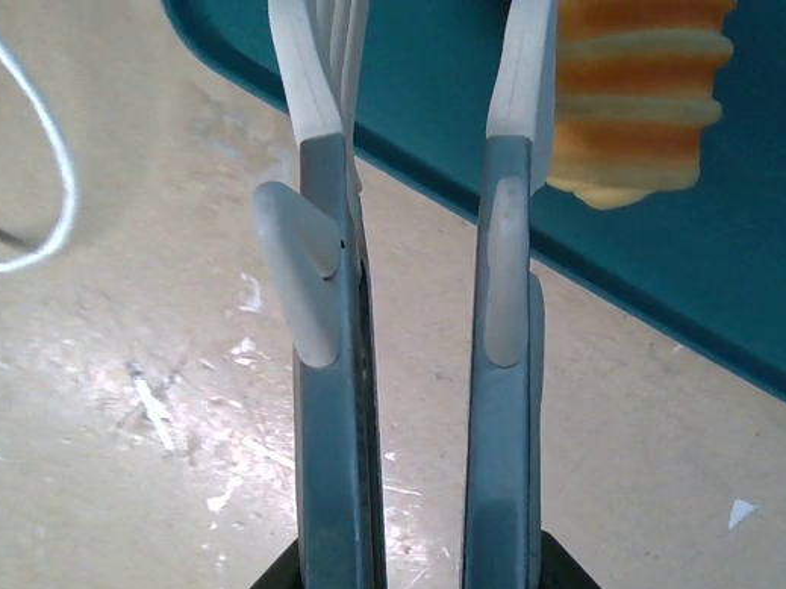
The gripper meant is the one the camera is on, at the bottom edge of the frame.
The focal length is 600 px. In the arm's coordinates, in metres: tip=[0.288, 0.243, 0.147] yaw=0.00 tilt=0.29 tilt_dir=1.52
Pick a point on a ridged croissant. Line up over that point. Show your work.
Ridged croissant: at (641, 61)
Going straight down, the gripper lands at: (422, 562)
Error right in the picture ≈ 0.065 m
Error up in the picture ≈ 0.100 m
Picture right, in the arm's axes = (cos(yaw), sin(yaw)) = (cos(0.00), sin(0.00)) = (1.000, 0.000)
Picture up, in the arm's axes = (-sin(yaw), cos(yaw)) = (0.000, 1.000)
Move = error right × picture right + error up × picture up = 0.065 × (1.000, 0.000) + 0.100 × (0.000, 1.000) = (0.065, 0.100) m
Goal = tip + move = (0.288, 0.243) + (0.065, 0.100) = (0.353, 0.343) m
Distance to move = √(0.065² + 0.100²) = 0.119 m
Already lined up (within 0.02 m)? 0.119 ≥ 0.02, so no
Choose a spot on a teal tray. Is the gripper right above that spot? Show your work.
Teal tray: at (765, 265)
Going straight down, the gripper lands at: (422, 562)
Error right in the picture ≈ 0.128 m
Error up in the picture ≈ 0.040 m
Picture right, in the arm's axes = (cos(yaw), sin(yaw)) = (cos(0.00), sin(0.00)) = (1.000, 0.000)
Picture up, in the arm's axes = (-sin(yaw), cos(yaw)) = (0.000, 1.000)
Move = error right × picture right + error up × picture up = 0.128 × (1.000, 0.000) + 0.040 × (0.000, 1.000) = (0.128, 0.040) m
Goal = tip + move = (0.288, 0.243) + (0.128, 0.040) = (0.416, 0.283) m
Distance to move = √(0.128² + 0.040²) = 0.134 m
Lined up (within 0.02 m)? 0.134 ≥ 0.02, so no
